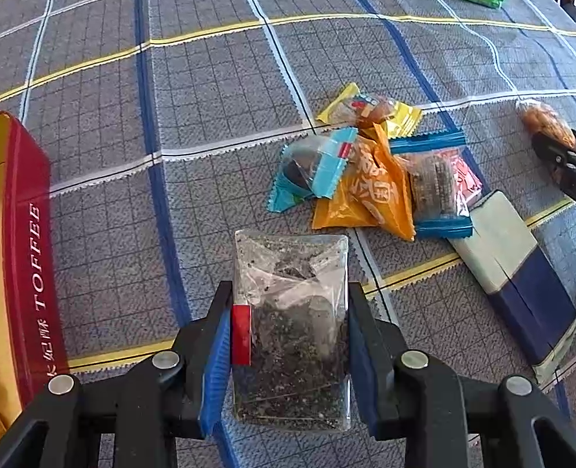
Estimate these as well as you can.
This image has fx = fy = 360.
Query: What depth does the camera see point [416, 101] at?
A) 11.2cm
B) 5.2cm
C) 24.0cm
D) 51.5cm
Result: C)
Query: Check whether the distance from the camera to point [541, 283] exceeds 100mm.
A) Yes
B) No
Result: A)
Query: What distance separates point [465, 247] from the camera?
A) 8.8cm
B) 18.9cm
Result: B)
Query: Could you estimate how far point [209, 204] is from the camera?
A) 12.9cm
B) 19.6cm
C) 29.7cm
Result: B)
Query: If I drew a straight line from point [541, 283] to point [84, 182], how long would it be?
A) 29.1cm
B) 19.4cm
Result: A)
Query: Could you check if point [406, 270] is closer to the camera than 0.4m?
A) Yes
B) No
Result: A)
